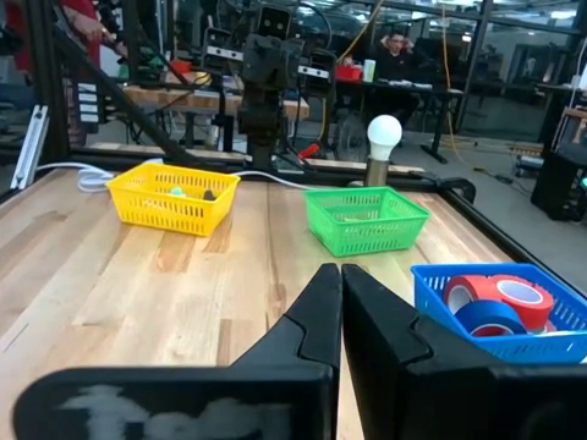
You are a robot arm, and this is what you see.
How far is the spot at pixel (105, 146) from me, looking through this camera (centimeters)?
79.3cm
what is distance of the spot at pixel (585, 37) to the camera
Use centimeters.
339.5cm
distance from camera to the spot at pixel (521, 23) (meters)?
3.390m
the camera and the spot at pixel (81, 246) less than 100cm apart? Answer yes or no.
yes
